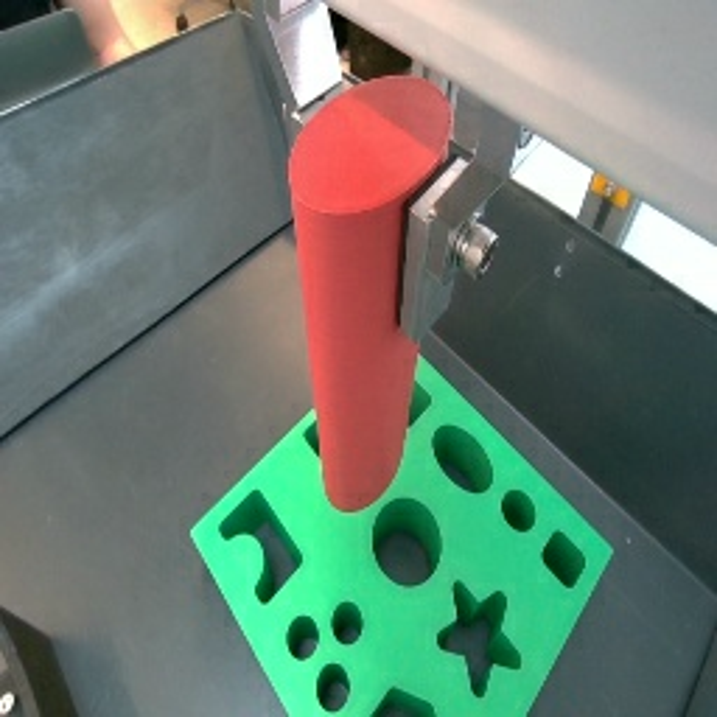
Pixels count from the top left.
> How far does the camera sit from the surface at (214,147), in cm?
53.2cm or so.
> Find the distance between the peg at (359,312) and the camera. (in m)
Roughly 0.128m from the viewpoint.
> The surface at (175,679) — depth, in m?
Its depth is about 0.334m.
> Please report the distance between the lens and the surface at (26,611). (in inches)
It's about 14.1in away.
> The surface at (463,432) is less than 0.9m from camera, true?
Yes.
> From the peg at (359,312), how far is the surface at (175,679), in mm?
~316mm
